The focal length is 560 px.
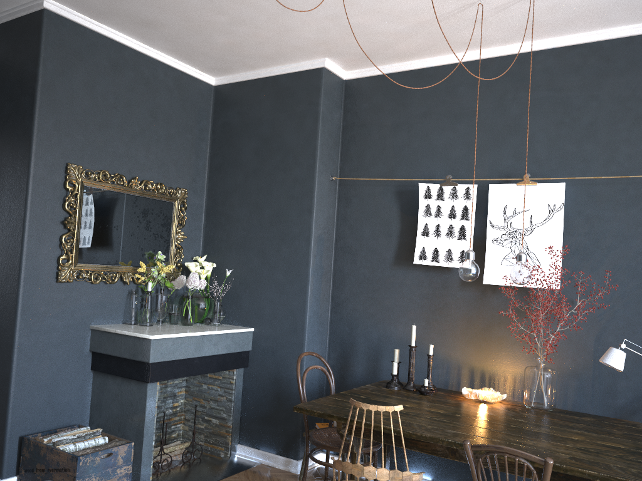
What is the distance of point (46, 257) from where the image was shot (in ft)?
11.4

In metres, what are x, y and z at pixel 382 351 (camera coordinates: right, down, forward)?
(0.45, 0.74, 4.01)

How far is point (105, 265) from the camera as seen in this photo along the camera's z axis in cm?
382

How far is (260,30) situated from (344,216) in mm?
1455

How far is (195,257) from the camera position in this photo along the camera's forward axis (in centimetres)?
450

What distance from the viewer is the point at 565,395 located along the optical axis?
3.35 m

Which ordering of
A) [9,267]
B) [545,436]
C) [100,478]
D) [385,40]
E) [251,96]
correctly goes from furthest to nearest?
[251,96]
[385,40]
[9,267]
[100,478]
[545,436]

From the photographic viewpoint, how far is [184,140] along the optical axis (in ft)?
14.5

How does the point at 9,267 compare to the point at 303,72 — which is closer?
the point at 9,267

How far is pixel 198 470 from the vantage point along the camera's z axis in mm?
3866

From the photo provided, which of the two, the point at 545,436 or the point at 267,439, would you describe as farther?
the point at 267,439

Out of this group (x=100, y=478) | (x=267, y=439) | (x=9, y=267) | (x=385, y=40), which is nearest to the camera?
(x=100, y=478)

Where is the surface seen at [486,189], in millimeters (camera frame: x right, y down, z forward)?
(1098, -399, 3695)

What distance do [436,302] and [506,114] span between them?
1.34 metres

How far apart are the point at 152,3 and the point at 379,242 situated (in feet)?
7.13

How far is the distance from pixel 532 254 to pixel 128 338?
260 centimetres

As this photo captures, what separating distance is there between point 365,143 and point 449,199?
850mm

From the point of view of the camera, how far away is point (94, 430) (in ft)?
11.4

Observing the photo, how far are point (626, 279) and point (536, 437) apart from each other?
4.01 feet

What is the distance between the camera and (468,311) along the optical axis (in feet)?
12.1

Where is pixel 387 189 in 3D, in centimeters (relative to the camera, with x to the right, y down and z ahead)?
(49, -44, 409)

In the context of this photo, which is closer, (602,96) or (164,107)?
(602,96)

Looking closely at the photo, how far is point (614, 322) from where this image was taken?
3.24 metres
